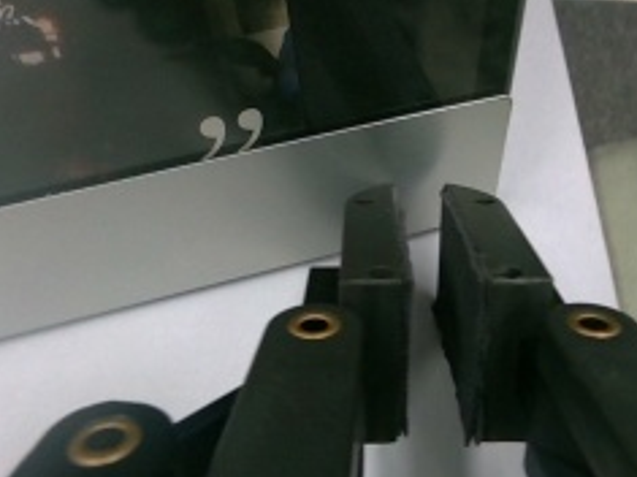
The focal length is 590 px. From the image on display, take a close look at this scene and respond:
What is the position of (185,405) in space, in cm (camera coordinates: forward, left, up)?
(10.2, 2.2, -2.8)

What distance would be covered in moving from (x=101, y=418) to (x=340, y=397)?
0.023 metres

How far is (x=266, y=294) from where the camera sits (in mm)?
105

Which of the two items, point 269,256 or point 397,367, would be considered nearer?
point 397,367

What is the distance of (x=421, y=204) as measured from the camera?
0.324ft

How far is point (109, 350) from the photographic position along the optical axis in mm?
107

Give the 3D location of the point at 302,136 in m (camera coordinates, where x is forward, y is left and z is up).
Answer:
(0.088, 0.002, 0.015)

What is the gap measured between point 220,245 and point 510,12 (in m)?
0.055

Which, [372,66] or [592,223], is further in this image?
[592,223]

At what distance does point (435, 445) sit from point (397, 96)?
0.190 feet

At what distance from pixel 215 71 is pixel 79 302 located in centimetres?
5.1

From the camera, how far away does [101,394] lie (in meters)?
0.103

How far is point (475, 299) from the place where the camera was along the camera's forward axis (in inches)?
2.78

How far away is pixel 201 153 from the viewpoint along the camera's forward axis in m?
0.087

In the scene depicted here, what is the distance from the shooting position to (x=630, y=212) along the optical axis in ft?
0.572

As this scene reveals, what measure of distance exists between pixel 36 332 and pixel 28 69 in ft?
0.178

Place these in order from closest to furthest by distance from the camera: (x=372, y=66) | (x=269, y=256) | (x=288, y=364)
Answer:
1. (x=288, y=364)
2. (x=372, y=66)
3. (x=269, y=256)

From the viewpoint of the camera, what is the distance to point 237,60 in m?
0.077

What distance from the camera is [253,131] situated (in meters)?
0.086

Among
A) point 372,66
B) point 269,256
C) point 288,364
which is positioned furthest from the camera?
point 269,256

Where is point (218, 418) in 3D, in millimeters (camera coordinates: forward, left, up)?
(63, 11, -19)
